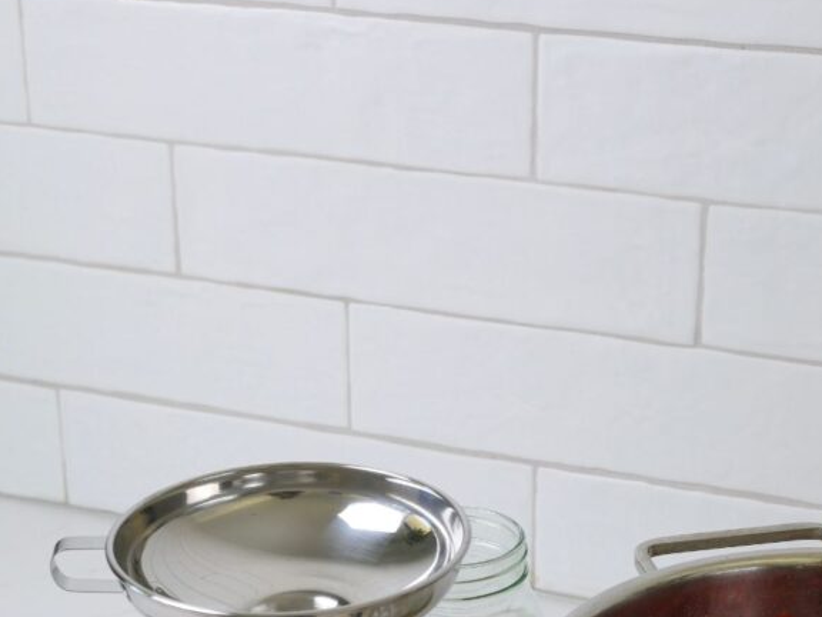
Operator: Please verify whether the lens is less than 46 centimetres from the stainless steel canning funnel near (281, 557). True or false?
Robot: False
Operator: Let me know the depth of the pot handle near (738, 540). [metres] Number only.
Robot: 1.09
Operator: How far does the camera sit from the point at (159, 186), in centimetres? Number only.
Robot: 136
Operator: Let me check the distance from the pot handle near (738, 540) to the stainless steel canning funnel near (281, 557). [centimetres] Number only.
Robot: 20
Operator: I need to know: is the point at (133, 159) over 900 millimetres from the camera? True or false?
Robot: True
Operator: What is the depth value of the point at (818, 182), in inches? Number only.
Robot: 47
